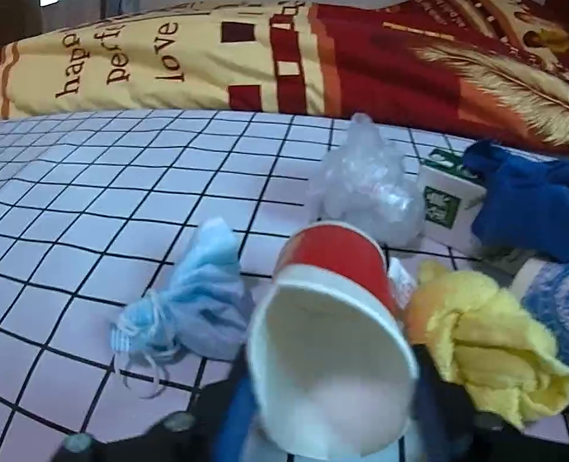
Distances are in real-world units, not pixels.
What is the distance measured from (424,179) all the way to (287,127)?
207mm

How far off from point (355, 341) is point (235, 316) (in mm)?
68

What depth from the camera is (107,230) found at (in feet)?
0.767

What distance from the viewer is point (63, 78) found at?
17.73 inches

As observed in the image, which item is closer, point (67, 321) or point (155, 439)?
point (155, 439)

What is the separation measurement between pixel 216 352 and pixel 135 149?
0.259 meters

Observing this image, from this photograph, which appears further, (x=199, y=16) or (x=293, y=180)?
(x=199, y=16)

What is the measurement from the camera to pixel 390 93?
1.358ft

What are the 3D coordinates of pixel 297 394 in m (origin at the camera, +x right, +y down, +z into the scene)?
(0.003, 0.054, 0.111)

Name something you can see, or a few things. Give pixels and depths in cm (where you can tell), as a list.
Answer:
- red paper cup (336,314): 10.0 cm
- blue cloth (548,208): 13.9 cm
- crumpled face mask (195,302): 15.5 cm
- checked table (19,226)
- clear plastic bag (366,185)
- bed (283,56): 41.9 cm

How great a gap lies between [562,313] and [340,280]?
0.353ft

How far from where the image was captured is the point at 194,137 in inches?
14.13

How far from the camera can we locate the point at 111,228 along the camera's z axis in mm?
237

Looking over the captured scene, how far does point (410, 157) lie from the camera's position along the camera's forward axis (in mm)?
340

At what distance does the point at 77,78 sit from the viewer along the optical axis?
0.449 m

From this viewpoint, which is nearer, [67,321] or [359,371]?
[359,371]

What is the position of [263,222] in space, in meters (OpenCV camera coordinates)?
(-0.015, -0.006, 0.245)

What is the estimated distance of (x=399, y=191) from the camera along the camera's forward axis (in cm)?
20.3
